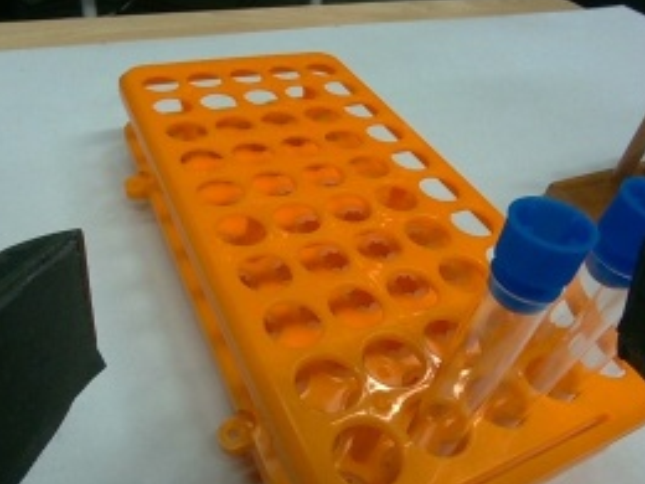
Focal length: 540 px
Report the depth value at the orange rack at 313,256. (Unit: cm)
19.5 centimeters.
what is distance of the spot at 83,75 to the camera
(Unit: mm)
350 millimeters.
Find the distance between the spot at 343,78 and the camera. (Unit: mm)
297 millimeters.
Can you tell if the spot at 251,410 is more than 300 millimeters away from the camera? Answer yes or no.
No.
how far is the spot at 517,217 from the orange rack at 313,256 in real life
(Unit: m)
0.101 meters.
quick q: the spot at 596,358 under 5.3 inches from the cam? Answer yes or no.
No.
